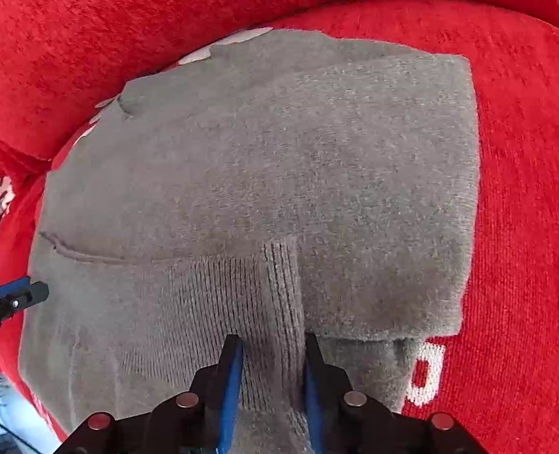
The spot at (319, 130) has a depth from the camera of 5.7 inches.
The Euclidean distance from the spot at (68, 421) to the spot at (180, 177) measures 10.2 inches.
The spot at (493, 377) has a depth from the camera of 3.9 inches.
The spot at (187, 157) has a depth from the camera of 7.3 inches.
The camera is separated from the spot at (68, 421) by 7.2 inches.
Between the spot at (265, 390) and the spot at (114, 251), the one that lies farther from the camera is the spot at (114, 251).
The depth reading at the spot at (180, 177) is 7.3 inches.
